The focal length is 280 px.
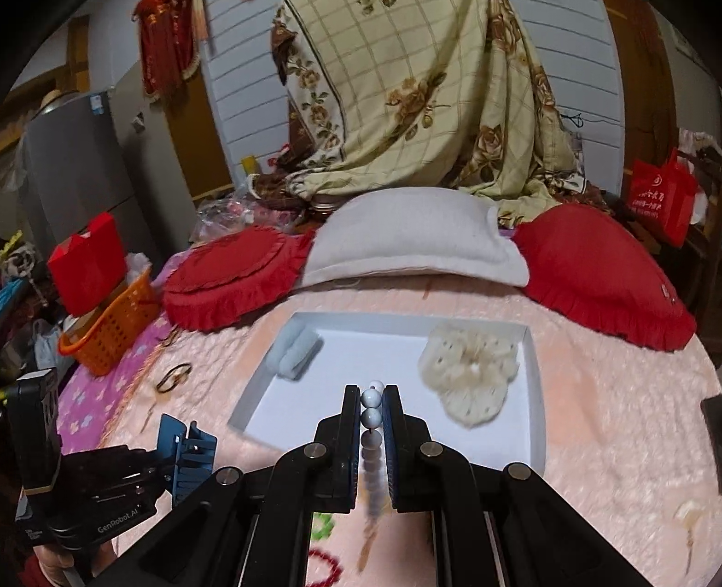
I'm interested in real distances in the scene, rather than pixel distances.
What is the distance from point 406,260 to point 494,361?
0.209m

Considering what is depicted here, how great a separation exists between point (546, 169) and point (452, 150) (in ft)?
1.149

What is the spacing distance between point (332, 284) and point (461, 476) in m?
0.478

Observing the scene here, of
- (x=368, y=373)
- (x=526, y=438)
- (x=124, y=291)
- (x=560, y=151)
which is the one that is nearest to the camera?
(x=526, y=438)

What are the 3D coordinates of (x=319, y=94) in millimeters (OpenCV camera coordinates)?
(-149, -718, 829)

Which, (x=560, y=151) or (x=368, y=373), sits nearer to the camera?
(x=368, y=373)

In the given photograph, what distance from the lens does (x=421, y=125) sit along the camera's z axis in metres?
0.774

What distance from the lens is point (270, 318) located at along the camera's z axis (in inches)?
17.80

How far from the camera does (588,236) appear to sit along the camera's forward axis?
0.372 metres

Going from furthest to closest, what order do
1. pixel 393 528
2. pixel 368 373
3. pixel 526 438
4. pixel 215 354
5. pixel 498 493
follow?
pixel 215 354
pixel 368 373
pixel 526 438
pixel 393 528
pixel 498 493

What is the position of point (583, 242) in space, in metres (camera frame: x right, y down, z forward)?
(0.378, -0.098, 0.370)

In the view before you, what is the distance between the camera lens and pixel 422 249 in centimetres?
42.5

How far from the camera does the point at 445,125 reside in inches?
27.50

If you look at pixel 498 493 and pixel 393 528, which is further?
pixel 393 528

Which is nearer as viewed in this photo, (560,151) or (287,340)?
(287,340)

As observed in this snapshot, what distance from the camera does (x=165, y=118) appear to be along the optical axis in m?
1.040

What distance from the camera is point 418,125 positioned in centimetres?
77.9

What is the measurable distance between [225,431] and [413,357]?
261 millimetres

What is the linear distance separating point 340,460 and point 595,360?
382mm

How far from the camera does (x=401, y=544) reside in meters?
0.172

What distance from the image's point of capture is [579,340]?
30.7cm

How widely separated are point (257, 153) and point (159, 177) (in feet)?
2.419

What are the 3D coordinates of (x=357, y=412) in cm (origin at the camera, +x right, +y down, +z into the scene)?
(-0.1, 4.3, 9.7)
